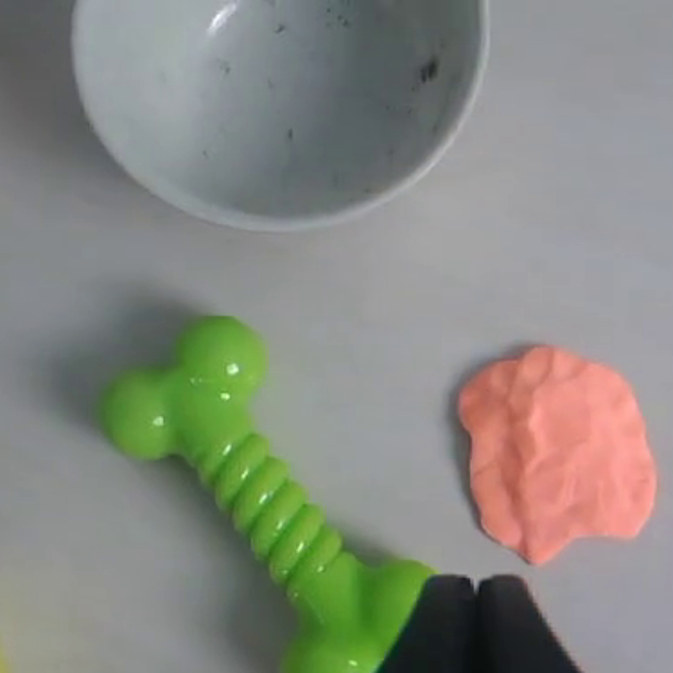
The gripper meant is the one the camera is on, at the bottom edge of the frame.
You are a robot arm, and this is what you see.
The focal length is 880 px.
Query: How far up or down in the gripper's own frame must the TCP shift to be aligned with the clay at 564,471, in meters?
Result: Shift 0.055 meters down.
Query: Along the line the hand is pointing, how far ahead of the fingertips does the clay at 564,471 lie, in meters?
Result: 0.170 meters.
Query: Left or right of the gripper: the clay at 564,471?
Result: Right for the clay at 564,471.
